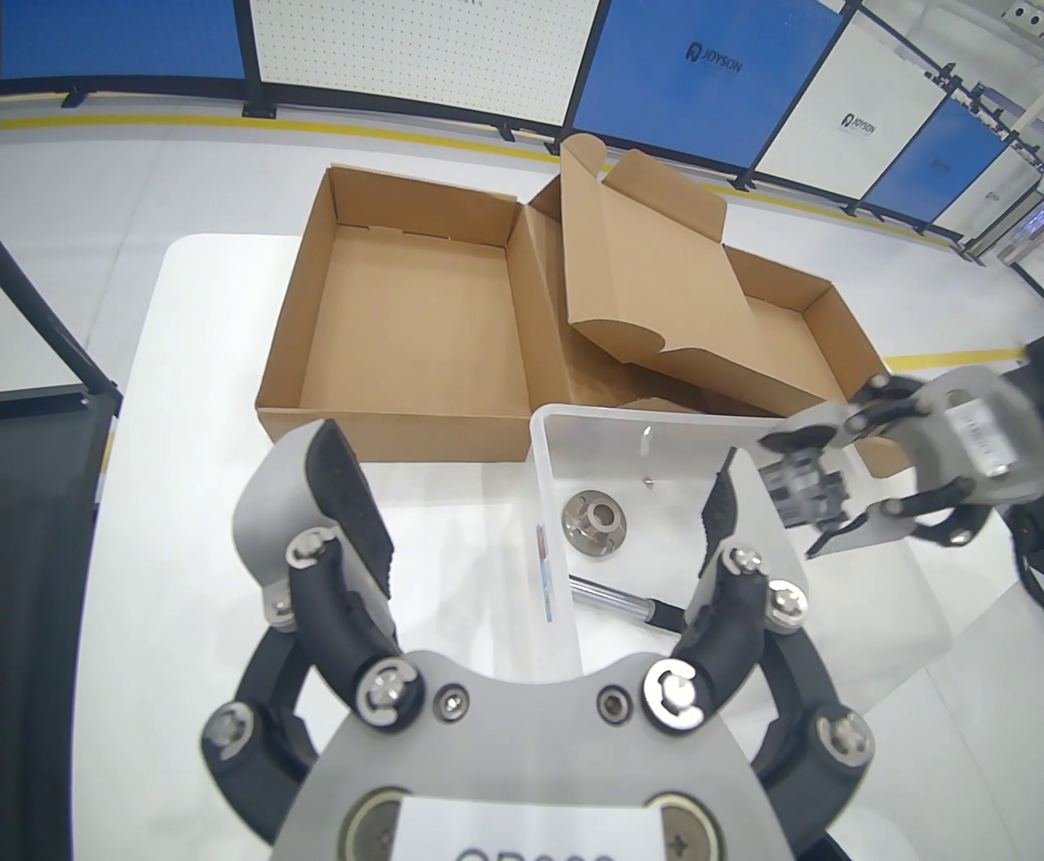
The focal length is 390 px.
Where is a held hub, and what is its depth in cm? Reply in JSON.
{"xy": [803, 486], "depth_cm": 23.2}
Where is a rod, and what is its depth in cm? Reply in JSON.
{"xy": [620, 603], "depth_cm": 29.7}
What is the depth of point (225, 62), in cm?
139.8
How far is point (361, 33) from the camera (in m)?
1.419
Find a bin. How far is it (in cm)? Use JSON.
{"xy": [555, 423], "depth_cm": 27.6}
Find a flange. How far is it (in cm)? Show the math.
Location: (594, 522)
Endpoints: (569, 499), (617, 548)
Apparent span = √((617 - 569)² + (548 - 499)²) = 69 px
True span ≈ 5.7 cm
Distance from the camera = focal length · true span / apparent span = 390 · 5.7 / 69 = 32.2 cm
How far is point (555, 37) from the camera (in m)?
1.570
